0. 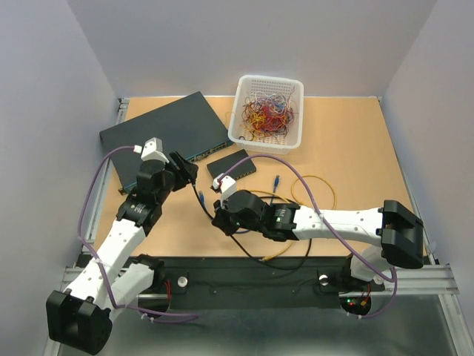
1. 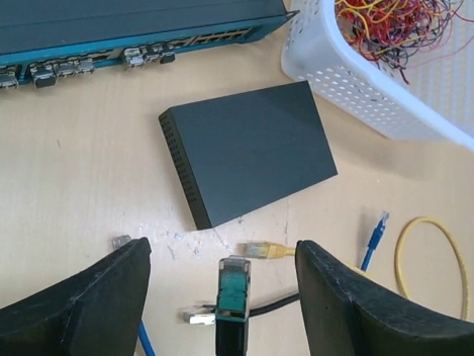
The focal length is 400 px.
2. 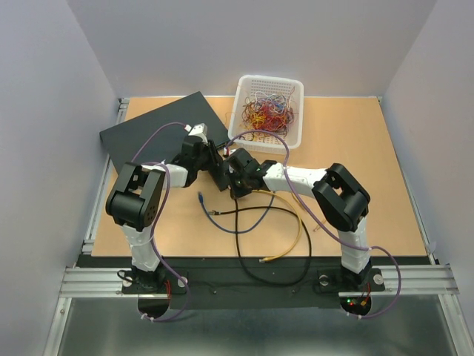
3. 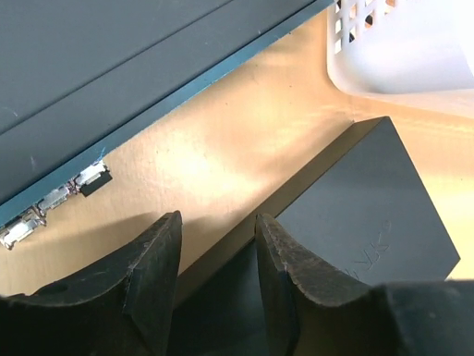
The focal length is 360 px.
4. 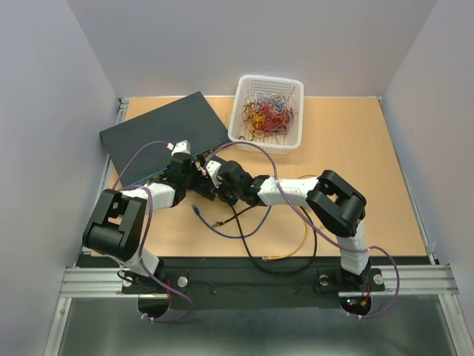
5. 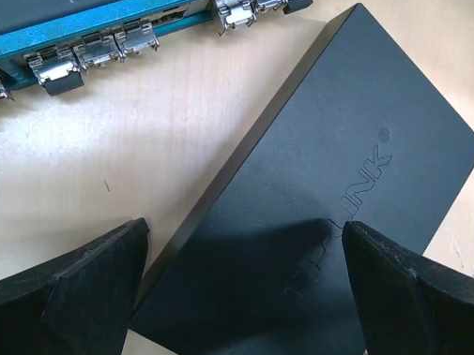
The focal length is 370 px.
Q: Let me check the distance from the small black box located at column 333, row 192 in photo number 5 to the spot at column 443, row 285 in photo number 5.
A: From the small black box located at column 333, row 192 in photo number 5 to the spot at column 443, row 285 in photo number 5 it is 3.1 inches.
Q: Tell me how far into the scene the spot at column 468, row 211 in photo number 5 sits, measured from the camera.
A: The depth of the spot at column 468, row 211 in photo number 5 is 8.2 inches.
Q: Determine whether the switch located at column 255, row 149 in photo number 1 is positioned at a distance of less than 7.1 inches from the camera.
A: Nope.
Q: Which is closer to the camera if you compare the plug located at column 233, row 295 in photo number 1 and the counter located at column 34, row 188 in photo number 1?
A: Between the counter located at column 34, row 188 in photo number 1 and the plug located at column 233, row 295 in photo number 1, the nearer to the camera turns out to be the plug.
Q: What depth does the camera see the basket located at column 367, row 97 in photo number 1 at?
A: From the look of it, the basket located at column 367, row 97 in photo number 1 is 15.1 inches from the camera.
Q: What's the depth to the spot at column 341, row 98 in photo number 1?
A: The spot at column 341, row 98 in photo number 1 has a depth from the camera of 16.2 inches.
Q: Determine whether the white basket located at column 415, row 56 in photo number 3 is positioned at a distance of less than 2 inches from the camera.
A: Nope.
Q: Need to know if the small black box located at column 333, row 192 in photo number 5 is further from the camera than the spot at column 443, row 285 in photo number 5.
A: Yep.
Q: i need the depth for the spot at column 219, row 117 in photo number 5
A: The distance between the lens and the spot at column 219, row 117 in photo number 5 is 6.3 inches.
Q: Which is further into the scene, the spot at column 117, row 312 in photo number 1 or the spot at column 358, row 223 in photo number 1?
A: For the spot at column 117, row 312 in photo number 1 versus the spot at column 358, row 223 in photo number 1, the deeper object is the spot at column 358, row 223 in photo number 1.
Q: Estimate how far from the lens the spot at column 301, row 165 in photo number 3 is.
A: From where the picture was taken, the spot at column 301, row 165 in photo number 3 is about 7.5 inches away.
